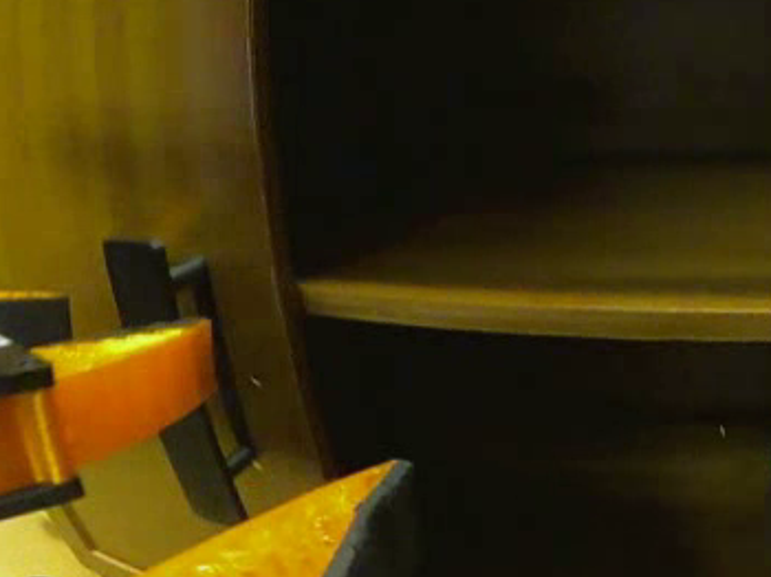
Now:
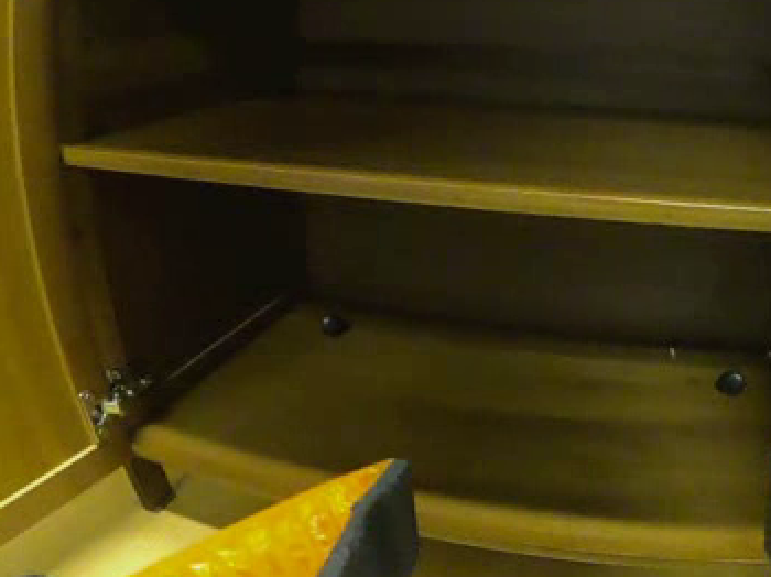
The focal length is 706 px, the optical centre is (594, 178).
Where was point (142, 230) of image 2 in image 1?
hidden
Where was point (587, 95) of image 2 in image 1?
[602, 139]
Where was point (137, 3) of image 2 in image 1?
hidden
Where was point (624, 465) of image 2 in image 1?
out of view
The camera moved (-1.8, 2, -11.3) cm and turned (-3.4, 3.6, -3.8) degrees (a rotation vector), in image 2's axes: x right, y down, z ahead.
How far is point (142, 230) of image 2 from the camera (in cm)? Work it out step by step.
In image 1: hidden, so can't triangulate
Estimated depth ≈ 47.8 cm
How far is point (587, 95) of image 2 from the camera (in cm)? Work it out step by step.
In image 1: (602, 139)
Lens distortion: too large to triangulate
Estimated depth ≈ 65.0 cm
